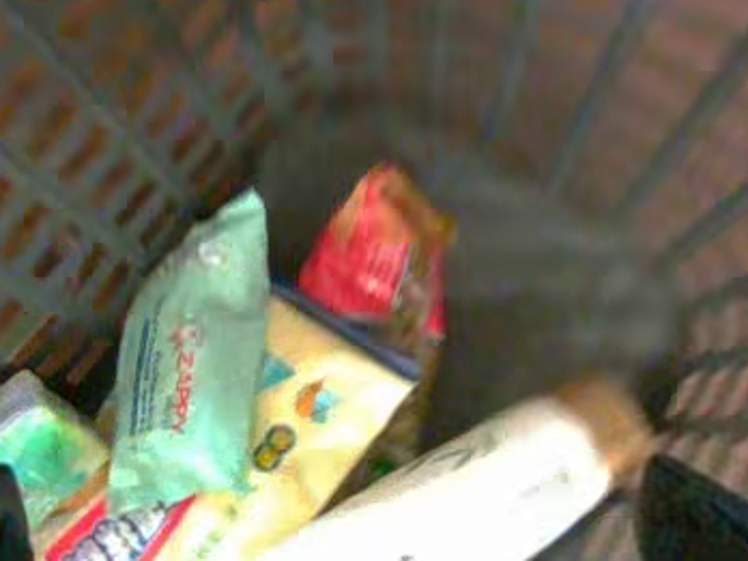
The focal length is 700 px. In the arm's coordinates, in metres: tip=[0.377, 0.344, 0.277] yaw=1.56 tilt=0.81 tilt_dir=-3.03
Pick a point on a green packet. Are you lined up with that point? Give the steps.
Green packet: at (188, 370)
Spot straight below the gripper: (389, 502)
Offset right in the picture ≈ -0.080 m
Offset up in the picture ≈ 0.049 m
Picture right, in the arm's axes = (cos(yaw), sin(yaw)) = (cos(1.56), sin(1.56)) = (0.011, 1.000)
Picture up, in the arm's axes = (-sin(yaw), cos(yaw)) = (-1.000, 0.011)
Move = offset right × picture right + offset up × picture up = -0.080 × (0.011, 1.000) + 0.049 × (-1.000, 0.011) = (-0.050, -0.079) m
New position = tip + move = (0.377, 0.344) + (-0.050, -0.079) = (0.327, 0.265) m
Length of the move = √((-0.050)² + (-0.079)²) = 0.093 m
Lined up (within 0.02 m)? 0.093 ≥ 0.02, so no
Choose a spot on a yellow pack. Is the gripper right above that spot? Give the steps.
Yellow pack: at (323, 405)
Spot straight below the gripper: (389, 502)
Offset right in the picture ≈ -0.027 m
Offset up in the picture ≈ 0.039 m
Picture right, in the arm's axes = (cos(yaw), sin(yaw)) = (cos(1.56), sin(1.56)) = (0.011, 1.000)
Picture up, in the arm's axes = (-sin(yaw), cos(yaw)) = (-1.000, 0.011)
Move = offset right × picture right + offset up × picture up = -0.027 × (0.011, 1.000) + 0.039 × (-1.000, 0.011) = (-0.039, -0.027) m
New position = tip + move = (0.377, 0.344) + (-0.039, -0.027) = (0.338, 0.317) m
Length of the move = √((-0.039)² + (-0.027)²) = 0.047 m
Lined up (within 0.02 m)? 0.047 ≥ 0.02, so no
